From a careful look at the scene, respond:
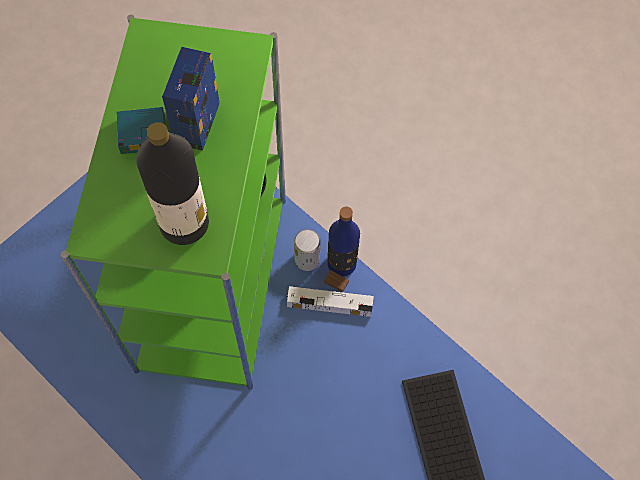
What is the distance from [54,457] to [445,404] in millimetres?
1508

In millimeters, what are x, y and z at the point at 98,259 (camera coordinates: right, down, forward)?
(-384, 34, 1589)

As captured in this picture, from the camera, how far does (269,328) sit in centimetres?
230.0

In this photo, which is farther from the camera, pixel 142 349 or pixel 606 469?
pixel 606 469

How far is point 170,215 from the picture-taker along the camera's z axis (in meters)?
1.491

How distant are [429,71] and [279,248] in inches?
63.02

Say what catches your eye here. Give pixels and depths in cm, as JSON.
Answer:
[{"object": "box", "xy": [136, 127], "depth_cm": 166.3}, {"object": "block", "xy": [336, 281], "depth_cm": 233.4}]

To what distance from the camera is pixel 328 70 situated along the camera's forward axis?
3714 mm

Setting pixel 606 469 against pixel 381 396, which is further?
pixel 606 469

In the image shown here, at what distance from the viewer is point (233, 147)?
1680 millimetres

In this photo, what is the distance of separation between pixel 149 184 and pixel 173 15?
2.580 m

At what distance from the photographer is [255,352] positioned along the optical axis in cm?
225.8

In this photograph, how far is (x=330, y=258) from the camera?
2.294 metres

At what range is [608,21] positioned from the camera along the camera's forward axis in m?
3.829

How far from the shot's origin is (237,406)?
2.219 metres

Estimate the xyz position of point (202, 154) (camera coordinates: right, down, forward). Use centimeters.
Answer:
(-21.4, -15.6, 167.3)

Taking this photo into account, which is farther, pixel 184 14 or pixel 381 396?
pixel 184 14

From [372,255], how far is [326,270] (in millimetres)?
1033
